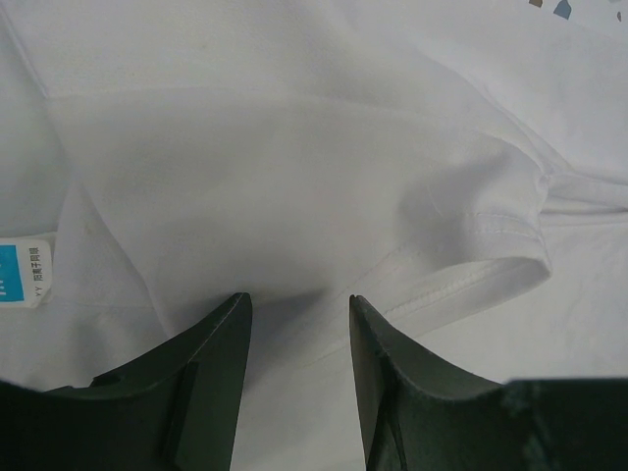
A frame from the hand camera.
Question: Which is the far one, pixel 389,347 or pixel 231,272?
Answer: Pixel 231,272

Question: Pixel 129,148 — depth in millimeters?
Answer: 129 mm

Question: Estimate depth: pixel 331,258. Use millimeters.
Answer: 163 mm

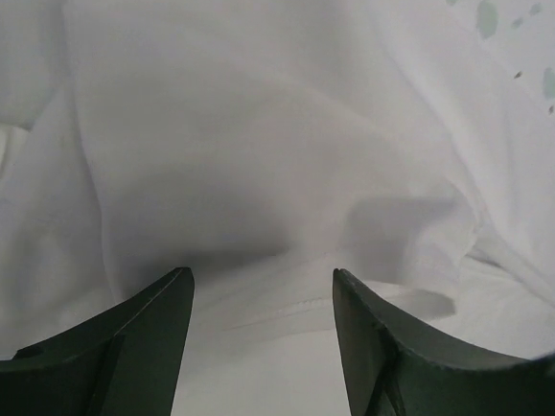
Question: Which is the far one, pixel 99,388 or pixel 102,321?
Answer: Pixel 102,321

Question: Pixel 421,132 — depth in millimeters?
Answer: 190 mm

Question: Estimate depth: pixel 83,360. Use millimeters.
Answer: 65 mm

